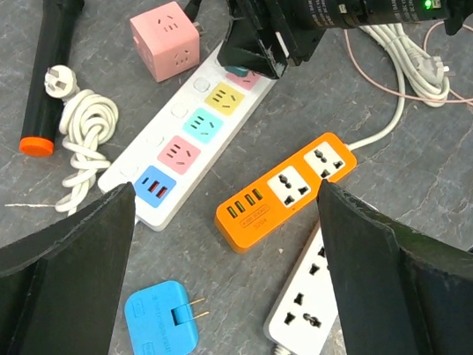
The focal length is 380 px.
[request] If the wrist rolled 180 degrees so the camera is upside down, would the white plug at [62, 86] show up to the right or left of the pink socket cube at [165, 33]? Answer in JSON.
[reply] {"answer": "right"}
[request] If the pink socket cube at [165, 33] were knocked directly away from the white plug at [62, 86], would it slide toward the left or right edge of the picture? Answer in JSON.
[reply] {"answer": "right"}
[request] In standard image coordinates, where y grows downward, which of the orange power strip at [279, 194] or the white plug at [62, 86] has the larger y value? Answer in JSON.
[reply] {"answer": "the orange power strip"}
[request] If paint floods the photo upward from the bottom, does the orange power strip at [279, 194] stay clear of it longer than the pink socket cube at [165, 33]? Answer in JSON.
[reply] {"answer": "no"}
